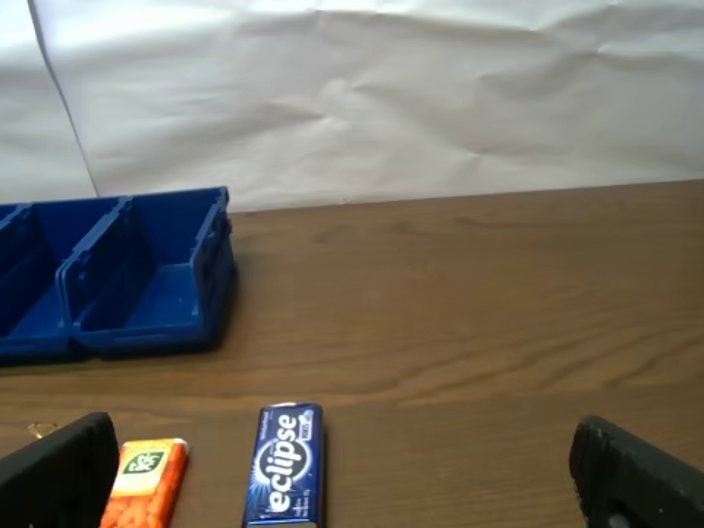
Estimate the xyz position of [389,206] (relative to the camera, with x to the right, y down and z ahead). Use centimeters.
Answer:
(4.7, -7.3, 61.0)

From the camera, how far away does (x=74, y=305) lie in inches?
13.75

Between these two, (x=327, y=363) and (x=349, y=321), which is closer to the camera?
(x=327, y=363)

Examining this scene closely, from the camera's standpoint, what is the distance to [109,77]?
1.690 ft

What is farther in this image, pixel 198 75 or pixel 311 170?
pixel 311 170

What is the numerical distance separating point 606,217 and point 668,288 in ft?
0.490

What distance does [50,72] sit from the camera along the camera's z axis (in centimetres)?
51.0

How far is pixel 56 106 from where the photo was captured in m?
0.529

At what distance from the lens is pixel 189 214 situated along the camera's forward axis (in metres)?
0.474

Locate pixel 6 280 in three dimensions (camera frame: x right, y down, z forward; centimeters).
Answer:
(-29.9, 1.5, 41.0)

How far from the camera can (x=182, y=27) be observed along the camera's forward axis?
493 millimetres

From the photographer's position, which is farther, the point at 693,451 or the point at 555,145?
the point at 555,145

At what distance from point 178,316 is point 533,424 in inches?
11.67

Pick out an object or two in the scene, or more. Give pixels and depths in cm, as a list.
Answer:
- blue gum pack (285, 468): 25.7 cm
- blue tray (162, 310): 43.0 cm

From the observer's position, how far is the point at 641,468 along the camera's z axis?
0.076 metres

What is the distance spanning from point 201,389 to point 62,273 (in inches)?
5.14

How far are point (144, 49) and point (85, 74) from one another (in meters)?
0.072

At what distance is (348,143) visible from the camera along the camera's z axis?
57.0 cm
